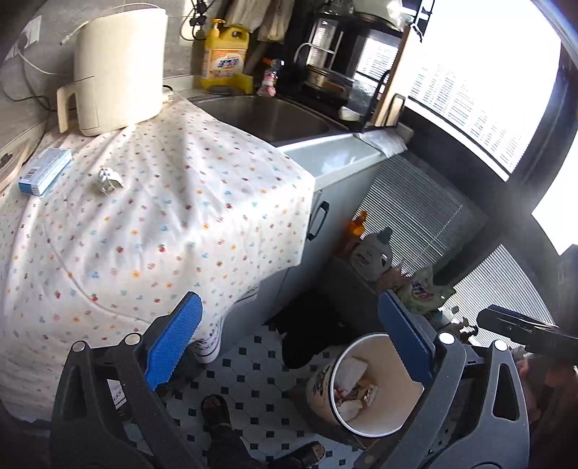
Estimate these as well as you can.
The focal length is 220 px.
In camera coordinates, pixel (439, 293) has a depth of 69.2 cm.
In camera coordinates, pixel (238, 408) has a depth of 74.7 cm.
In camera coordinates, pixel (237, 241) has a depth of 26.2 cm.
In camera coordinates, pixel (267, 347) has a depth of 98.8 cm.
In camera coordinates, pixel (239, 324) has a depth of 68.0 cm.
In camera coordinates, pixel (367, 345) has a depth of 44.7 cm.
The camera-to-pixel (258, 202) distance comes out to 26.6 cm.
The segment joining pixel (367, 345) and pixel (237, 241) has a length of 39.7 cm.
